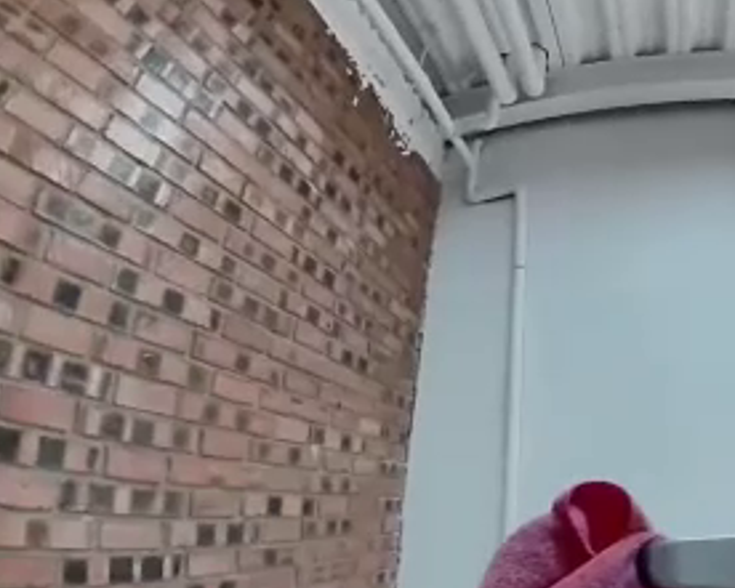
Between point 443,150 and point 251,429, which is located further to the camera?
point 443,150

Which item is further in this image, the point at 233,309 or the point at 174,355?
the point at 233,309

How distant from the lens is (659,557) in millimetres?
115

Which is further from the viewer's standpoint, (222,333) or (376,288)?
(376,288)

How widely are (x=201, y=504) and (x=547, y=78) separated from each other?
1929 millimetres

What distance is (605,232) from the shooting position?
1286 mm

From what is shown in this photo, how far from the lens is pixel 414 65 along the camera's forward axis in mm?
1385

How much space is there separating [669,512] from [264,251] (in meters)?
1.27

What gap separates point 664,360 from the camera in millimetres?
977

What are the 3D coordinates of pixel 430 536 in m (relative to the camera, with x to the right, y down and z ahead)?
(0.175, 0.799, 1.170)

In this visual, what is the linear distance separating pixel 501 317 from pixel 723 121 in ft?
4.02

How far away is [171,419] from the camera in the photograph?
74.4 cm

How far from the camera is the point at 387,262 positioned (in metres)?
1.42

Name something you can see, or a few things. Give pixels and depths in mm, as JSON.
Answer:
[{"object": "cloth", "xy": [565, 560], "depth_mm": 138}]

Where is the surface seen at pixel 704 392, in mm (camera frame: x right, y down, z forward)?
(950, 233, 864)

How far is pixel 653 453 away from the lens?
0.88 metres

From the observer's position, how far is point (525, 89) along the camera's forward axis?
58.67 inches

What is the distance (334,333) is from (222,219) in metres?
0.42
